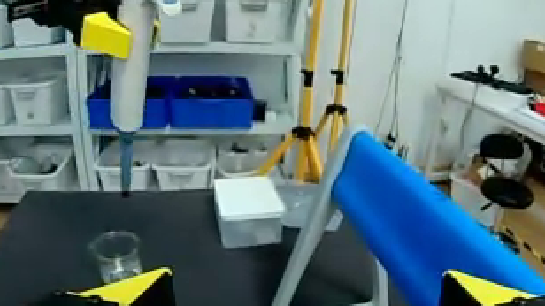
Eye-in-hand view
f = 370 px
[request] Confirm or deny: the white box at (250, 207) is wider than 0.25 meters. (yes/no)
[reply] No
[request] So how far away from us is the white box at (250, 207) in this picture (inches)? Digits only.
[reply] 23.2
